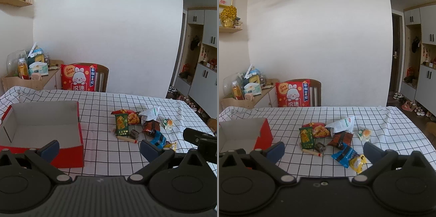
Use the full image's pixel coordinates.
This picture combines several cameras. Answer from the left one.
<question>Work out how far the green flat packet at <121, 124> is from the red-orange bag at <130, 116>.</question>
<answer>5.6cm.</answer>
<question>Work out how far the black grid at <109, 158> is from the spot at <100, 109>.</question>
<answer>27.5cm.</answer>
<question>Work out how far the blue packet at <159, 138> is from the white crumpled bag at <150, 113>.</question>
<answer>12.0cm.</answer>
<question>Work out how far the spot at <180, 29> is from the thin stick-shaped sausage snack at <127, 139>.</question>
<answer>141.4cm.</answer>
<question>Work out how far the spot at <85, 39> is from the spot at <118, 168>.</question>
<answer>116.5cm.</answer>
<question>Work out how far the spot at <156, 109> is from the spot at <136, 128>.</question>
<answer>13.2cm.</answer>
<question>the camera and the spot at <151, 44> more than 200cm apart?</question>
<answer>No.</answer>
